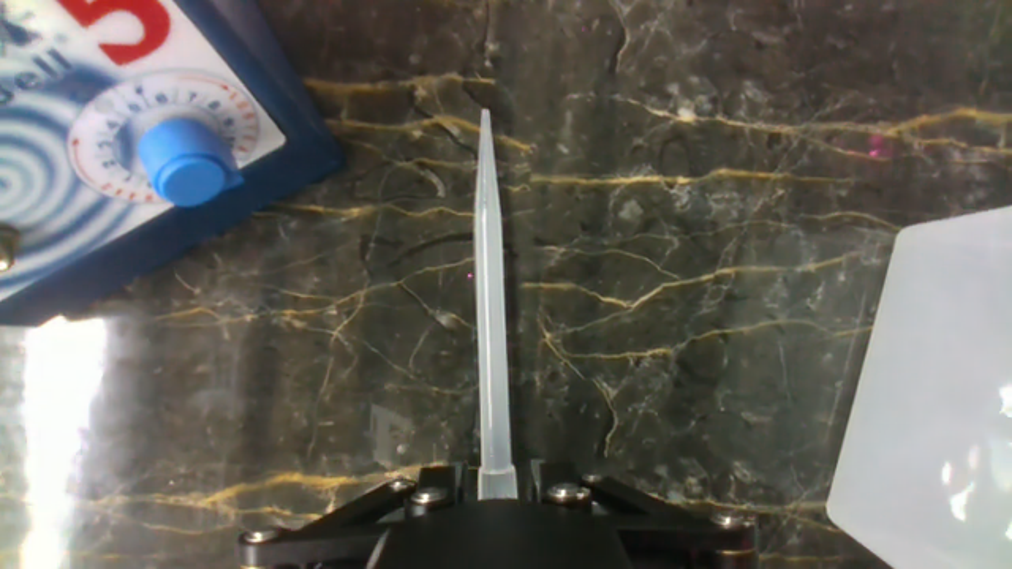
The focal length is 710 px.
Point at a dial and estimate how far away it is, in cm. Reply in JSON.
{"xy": [192, 162], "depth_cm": 18.8}
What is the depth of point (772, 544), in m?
0.28
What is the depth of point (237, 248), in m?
0.27
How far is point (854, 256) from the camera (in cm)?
28.2
